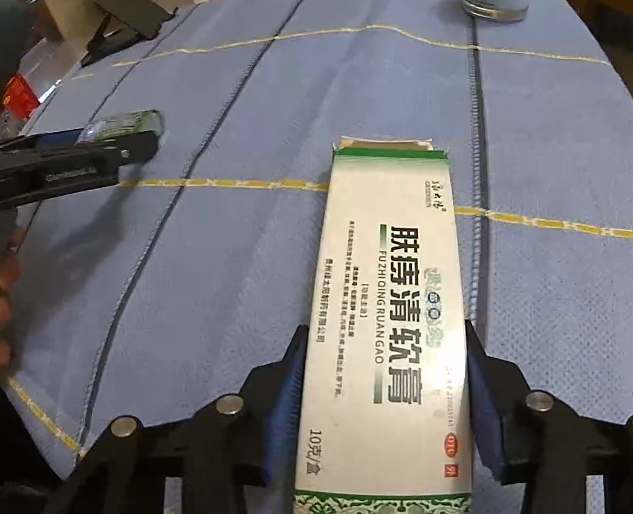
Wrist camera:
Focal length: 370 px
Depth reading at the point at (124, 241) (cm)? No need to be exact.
19 centimetres
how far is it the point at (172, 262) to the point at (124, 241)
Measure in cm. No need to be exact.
4 centimetres
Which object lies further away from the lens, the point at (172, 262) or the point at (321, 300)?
the point at (172, 262)
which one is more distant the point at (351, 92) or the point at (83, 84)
the point at (83, 84)
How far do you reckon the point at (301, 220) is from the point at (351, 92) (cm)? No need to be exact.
10 centimetres
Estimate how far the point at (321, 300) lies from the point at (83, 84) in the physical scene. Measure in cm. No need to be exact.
43 centimetres
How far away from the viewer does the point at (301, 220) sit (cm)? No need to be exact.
17 centimetres
